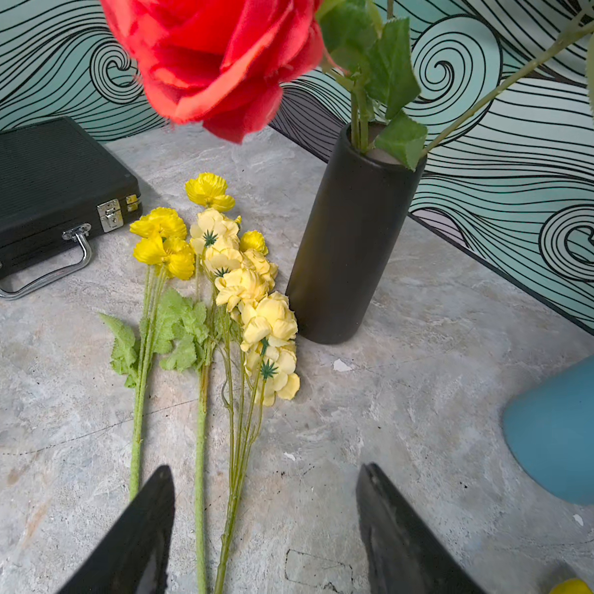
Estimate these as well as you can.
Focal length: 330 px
Relative to the jaws, the side-to-side position of the black vase at 352,246 is 8.1 cm right.
Relative to the jaws, the side-to-side position of the yellow sprays at 239,288 is 2.5 cm left.
In this image, the depth of the black vase at 352,246 is roughly 30.1 cm.
